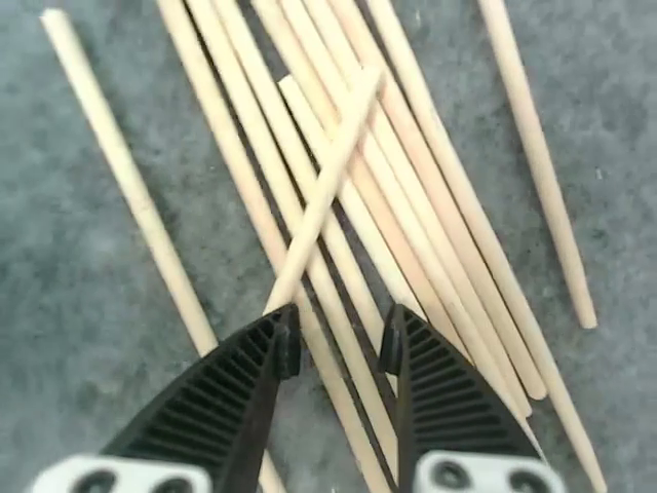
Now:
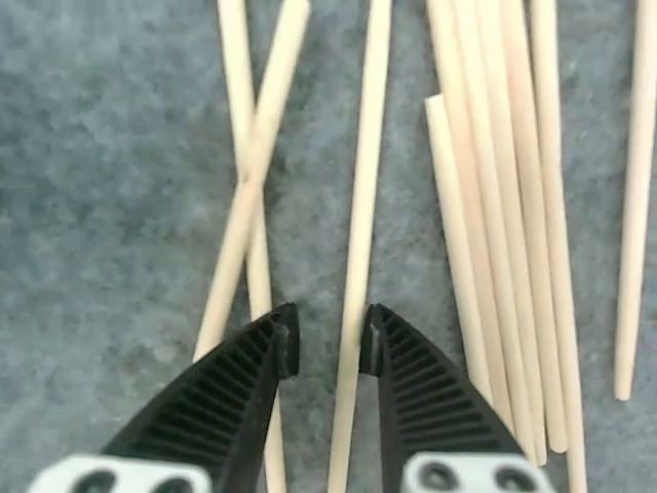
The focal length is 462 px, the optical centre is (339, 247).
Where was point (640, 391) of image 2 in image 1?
[611, 317]
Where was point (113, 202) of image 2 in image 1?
[25, 257]
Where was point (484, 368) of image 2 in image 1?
hidden
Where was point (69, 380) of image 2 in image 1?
[33, 433]
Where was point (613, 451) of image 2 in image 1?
[605, 386]
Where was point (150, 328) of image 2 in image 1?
[91, 366]
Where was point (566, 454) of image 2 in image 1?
[549, 399]
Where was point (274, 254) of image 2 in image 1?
[187, 268]
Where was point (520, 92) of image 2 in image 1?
[371, 55]
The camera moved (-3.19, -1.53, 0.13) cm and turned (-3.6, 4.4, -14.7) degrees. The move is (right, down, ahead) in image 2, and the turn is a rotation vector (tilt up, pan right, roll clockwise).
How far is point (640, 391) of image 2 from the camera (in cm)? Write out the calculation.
Match in image 1: (611, 317)
Lens distortion: small
With the camera's turn undone = (611, 317) rotated by (3.6, -4.4, 14.7) degrees = (541, 345)
Disparity in x = 541 - 640 = -99 px
Pixels from centre = 541 - 339 = 202 px
Depth = (focal length * move right - pixels from centre * move ahead) / disparity = (462 * (-3.19) - 202 * 0.13) / (-99) = (-1473.78 - 26.26) / (-99) = -1500.04 / (-99) = 15.2 cm
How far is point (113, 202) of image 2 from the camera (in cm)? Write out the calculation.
Match in image 1: (25, 257)
Lens distortion: small
With the camera's turn undone = (25, 257) rotated by (3.6, -4.4, 14.7) degrees = (-19, 138)
Disparity in x = -19 - 113 = -132 px
Pixels from centre = -19 - 339 = -358 px
Depth = (focal length * move right - pixels from centre * move ahead) / disparity = (462 * (-3.19) - (-358) * 0.13) / (-132) = (-1473.78 - (-46.54)) / (-132) = -1427.24 / (-132) = 10.8 cm
